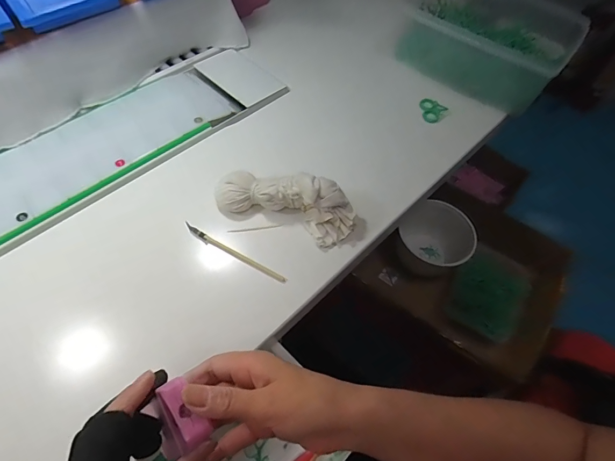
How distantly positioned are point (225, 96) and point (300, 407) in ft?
1.447

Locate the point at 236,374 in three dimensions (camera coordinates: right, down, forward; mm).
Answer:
(-53, 107, 277)

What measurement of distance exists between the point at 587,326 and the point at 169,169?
0.789 m

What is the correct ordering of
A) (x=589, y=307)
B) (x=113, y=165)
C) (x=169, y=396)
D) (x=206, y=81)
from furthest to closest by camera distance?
1. (x=589, y=307)
2. (x=206, y=81)
3. (x=113, y=165)
4. (x=169, y=396)

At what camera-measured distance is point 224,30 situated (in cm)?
58.4

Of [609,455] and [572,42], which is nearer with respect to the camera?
[609,455]

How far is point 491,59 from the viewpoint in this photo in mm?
499

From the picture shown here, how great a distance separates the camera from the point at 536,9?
2.051 feet

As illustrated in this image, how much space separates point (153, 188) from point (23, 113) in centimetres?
25.4

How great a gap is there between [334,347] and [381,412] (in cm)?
37.4

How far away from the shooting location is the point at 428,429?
10.60 inches

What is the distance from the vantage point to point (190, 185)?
0.688 meters

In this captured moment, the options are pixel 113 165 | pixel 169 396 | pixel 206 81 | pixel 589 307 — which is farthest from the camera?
pixel 589 307

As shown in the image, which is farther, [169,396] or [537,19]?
[537,19]

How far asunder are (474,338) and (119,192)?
0.666 meters

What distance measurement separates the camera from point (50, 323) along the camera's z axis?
0.626m

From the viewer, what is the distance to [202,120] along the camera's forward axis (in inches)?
19.52

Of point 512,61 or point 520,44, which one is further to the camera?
point 520,44

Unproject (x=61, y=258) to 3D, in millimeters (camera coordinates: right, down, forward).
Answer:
(-423, 47, 639)

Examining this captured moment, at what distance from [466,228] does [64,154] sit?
64.0 cm

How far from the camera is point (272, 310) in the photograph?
0.775m

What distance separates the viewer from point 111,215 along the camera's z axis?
680 mm

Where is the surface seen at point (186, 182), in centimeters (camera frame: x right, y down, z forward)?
(-22.3, -8.8, 68.4)
